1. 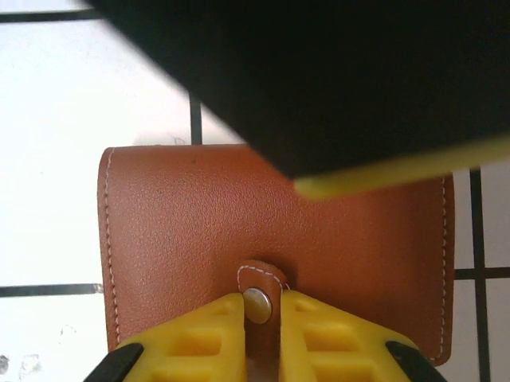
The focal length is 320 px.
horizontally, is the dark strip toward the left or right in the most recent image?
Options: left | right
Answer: left
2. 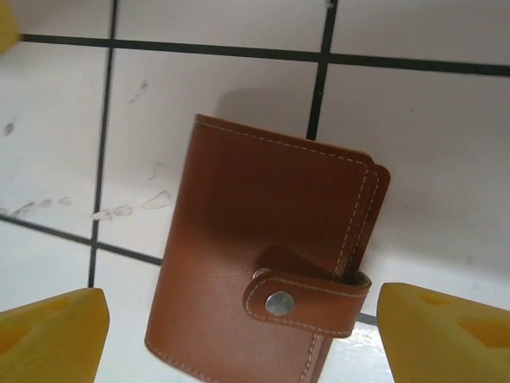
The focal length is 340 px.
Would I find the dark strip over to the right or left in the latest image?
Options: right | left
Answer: right
